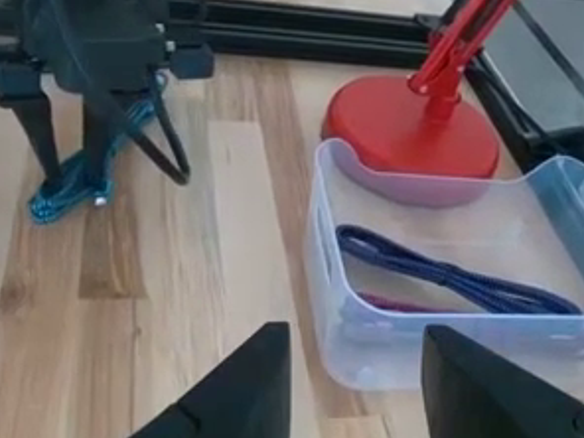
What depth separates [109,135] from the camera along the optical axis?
1.390 feet

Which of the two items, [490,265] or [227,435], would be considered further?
[490,265]

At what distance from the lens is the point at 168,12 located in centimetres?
59.3

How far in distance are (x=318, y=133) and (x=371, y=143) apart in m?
0.059

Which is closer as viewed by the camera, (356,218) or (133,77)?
(133,77)

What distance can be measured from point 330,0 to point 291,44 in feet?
0.385

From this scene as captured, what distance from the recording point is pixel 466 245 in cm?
45.3

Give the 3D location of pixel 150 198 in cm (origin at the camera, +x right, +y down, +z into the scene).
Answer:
(-9.6, -1.4, 44.0)

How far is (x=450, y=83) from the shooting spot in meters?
0.501

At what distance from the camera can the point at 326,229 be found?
35.3cm

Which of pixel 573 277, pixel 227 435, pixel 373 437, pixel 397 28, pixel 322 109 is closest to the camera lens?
pixel 227 435

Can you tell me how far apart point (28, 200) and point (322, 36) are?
32.5 centimetres

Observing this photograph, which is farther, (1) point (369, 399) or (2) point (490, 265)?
(2) point (490, 265)

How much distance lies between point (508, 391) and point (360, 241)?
34.4 centimetres

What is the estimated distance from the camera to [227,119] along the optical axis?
520 millimetres

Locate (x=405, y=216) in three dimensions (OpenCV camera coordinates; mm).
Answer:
(79, -2, 448)

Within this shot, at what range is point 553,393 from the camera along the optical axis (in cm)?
7.8

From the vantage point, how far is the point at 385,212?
0.444 meters

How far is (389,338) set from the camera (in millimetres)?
323

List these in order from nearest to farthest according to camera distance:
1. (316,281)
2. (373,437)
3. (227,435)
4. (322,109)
(227,435)
(373,437)
(316,281)
(322,109)

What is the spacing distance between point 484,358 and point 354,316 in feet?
0.751

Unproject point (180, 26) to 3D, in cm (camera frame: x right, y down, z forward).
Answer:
(-9.9, -17.1, 57.7)

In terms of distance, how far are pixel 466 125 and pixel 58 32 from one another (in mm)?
329
